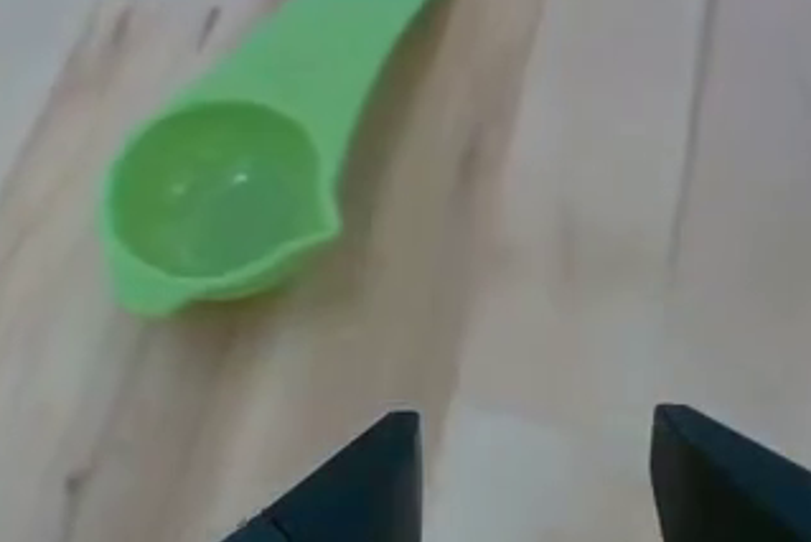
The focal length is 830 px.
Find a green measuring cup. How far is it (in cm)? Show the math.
Position in the image: (222, 215)
Edge pixels: (112, 291), (398, 42)
Apparent size = sqrt((398 - 112)^2 + (291 - 42)^2) = 379 px
Real size: about 9.2 cm
Depth = focal length * real size / apparent size = 830 * 9.2 / 379 = 20.1 cm
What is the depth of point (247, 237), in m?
0.20
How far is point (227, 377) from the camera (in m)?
0.19
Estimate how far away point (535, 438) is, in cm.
17.9
